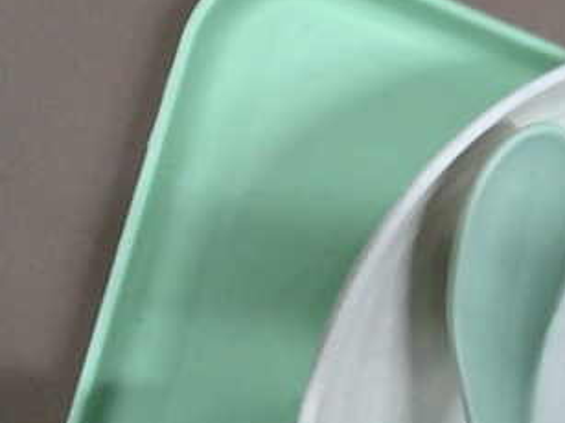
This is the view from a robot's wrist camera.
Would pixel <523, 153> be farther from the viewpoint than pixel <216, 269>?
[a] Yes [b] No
[b] No
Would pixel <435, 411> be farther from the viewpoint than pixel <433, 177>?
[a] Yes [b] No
[a] Yes
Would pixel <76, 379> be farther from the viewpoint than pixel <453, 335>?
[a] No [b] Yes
[b] Yes
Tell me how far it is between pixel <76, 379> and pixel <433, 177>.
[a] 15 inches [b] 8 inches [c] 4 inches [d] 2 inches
[c] 4 inches
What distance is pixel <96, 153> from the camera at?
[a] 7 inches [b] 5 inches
[a] 7 inches
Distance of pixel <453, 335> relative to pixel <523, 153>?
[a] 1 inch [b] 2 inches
[b] 2 inches
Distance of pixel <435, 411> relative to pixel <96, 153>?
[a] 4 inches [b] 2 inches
[a] 4 inches
